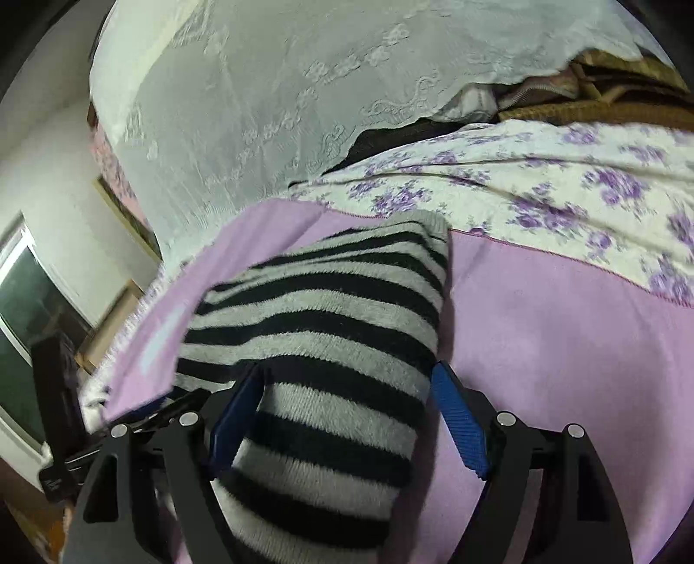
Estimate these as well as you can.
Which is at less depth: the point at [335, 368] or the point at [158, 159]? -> The point at [335, 368]
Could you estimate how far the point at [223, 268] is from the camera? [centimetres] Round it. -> ~42 cm
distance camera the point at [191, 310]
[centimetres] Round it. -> ~39 cm
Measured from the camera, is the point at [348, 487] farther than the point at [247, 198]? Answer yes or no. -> No
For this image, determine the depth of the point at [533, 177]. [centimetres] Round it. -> ~17 cm
